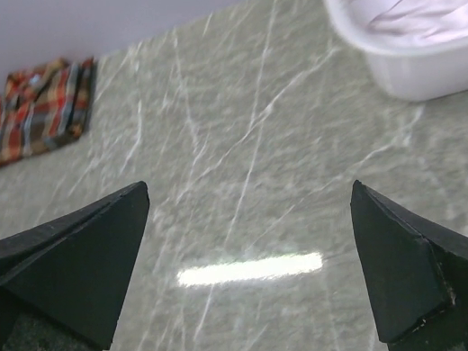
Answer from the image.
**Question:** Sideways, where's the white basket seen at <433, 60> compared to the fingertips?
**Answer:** 185 mm to the right

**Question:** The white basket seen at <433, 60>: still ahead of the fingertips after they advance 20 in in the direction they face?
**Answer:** no

